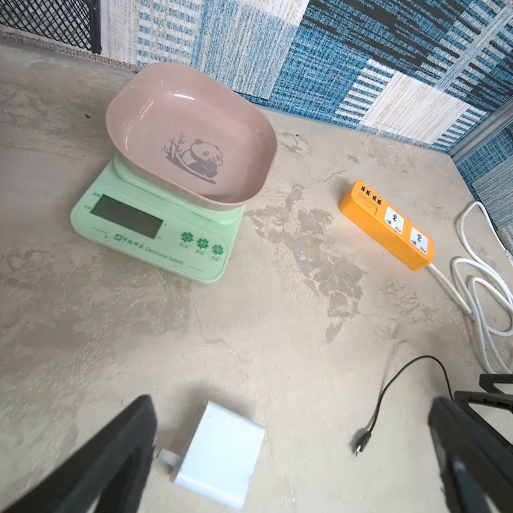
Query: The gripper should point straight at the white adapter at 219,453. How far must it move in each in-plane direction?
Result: You'd go 5.4 cm left and 12.3 cm down.
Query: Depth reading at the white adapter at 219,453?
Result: 20.1 cm, roughly.
